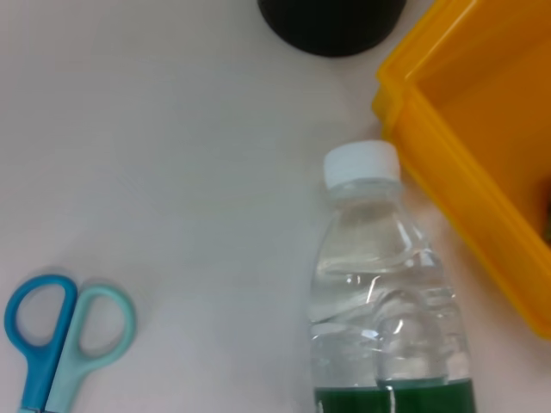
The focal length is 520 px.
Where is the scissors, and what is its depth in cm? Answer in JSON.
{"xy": [58, 366], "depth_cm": 22.0}
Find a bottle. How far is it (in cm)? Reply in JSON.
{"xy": [389, 342], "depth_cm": 19.8}
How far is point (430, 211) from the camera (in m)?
0.258
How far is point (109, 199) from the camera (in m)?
0.246
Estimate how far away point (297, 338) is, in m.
0.235
